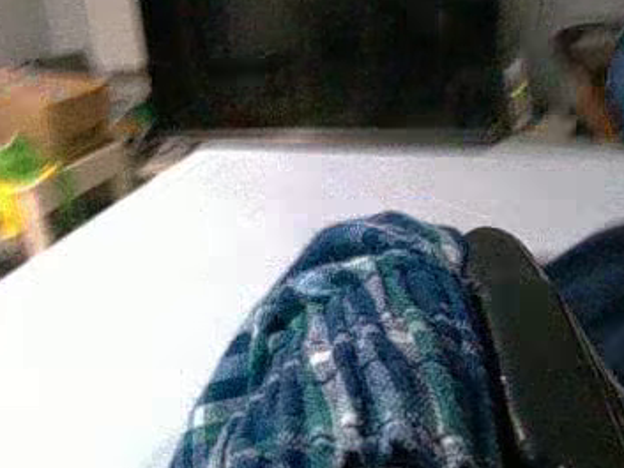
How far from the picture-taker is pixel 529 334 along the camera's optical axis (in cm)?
6.9

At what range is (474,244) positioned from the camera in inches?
3.45

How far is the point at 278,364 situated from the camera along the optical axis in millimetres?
69

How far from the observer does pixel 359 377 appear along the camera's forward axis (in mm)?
63

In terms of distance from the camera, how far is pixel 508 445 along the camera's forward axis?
0.061 metres

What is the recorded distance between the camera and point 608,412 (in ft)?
0.204

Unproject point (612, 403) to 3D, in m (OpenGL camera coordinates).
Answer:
(0.027, -0.015, -0.063)

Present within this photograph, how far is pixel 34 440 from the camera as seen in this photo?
36.2 centimetres

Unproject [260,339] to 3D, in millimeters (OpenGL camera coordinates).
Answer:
(-5, -11, -76)

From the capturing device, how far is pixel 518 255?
0.088 metres

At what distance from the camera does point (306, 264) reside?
89 millimetres

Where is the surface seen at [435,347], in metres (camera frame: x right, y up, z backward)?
(0.011, -0.010, -0.065)
